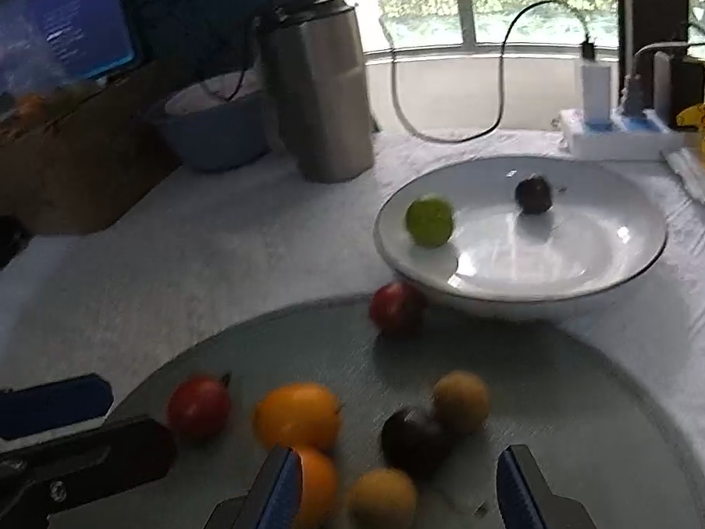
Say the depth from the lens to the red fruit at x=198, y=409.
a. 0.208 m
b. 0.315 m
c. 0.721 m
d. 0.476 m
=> a.
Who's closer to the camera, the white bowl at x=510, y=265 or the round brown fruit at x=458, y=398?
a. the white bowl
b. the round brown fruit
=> b.
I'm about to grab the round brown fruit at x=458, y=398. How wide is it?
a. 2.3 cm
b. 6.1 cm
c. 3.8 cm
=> a.
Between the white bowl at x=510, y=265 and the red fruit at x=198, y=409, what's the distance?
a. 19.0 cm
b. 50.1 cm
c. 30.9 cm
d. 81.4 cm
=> a.
